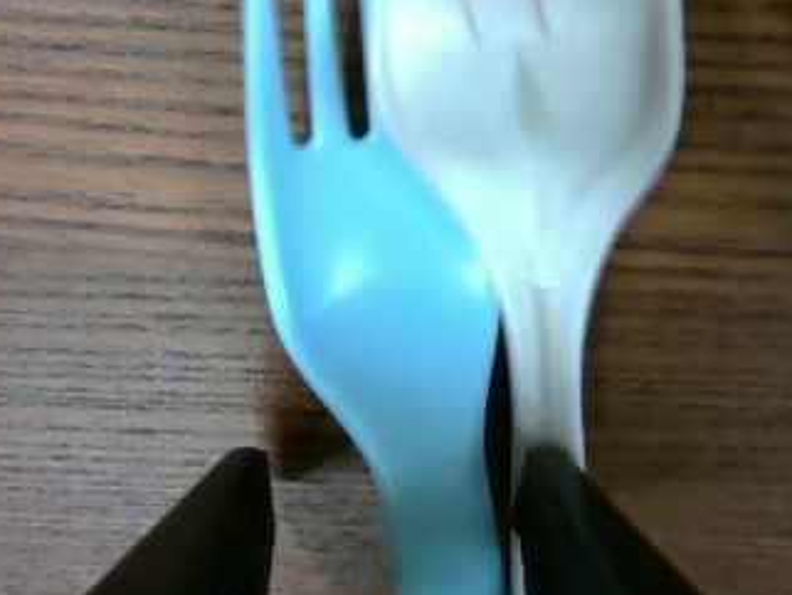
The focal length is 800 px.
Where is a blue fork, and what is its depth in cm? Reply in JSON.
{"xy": [378, 285], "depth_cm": 8.8}
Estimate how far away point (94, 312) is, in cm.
9.7
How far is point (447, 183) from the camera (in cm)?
8.4
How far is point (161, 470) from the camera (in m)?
0.104
